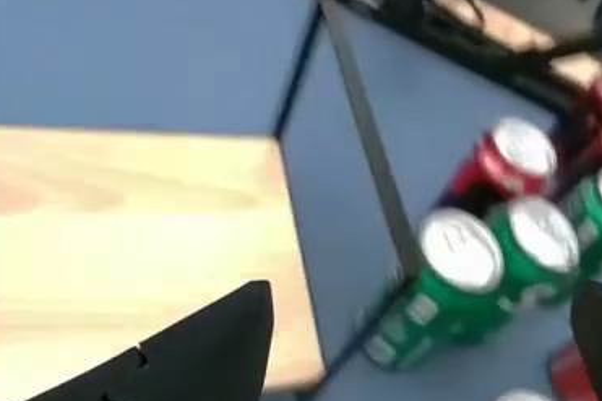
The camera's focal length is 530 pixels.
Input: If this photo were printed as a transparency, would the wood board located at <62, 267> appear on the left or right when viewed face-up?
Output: left
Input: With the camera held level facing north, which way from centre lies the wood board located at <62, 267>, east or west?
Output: west
